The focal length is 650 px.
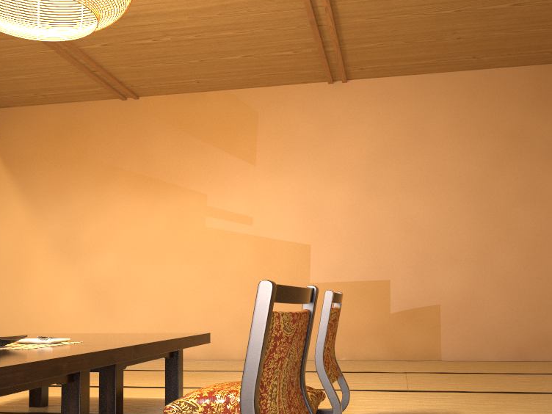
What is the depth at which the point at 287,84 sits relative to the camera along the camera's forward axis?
605 cm

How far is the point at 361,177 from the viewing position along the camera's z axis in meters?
5.82

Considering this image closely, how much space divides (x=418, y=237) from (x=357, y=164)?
84 centimetres

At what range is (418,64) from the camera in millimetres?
5610

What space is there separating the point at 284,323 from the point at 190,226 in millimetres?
4657

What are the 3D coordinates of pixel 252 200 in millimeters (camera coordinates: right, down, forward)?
(-213, -62, 5965)

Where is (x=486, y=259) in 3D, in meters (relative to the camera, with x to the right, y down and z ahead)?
(1.78, 0.45, 5.53)

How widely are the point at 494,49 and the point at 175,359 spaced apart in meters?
3.74

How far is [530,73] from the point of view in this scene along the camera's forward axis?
18.7 feet

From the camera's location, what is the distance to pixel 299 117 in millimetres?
6001

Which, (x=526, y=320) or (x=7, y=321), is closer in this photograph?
(x=526, y=320)

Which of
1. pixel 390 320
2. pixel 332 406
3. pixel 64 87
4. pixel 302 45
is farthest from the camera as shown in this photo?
pixel 64 87

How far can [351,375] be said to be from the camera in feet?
14.6

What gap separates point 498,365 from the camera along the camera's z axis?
4997 millimetres

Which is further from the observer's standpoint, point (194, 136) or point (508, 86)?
point (194, 136)

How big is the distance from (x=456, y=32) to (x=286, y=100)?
1.67 metres

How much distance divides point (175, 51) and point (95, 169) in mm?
1668

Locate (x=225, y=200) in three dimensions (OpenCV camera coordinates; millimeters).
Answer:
(-465, -56, 6013)

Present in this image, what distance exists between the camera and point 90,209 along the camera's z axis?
20.5 ft

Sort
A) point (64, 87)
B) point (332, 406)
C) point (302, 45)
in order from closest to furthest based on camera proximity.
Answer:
point (332, 406) → point (302, 45) → point (64, 87)

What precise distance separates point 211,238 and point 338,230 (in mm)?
1176

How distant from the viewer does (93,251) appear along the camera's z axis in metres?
6.17
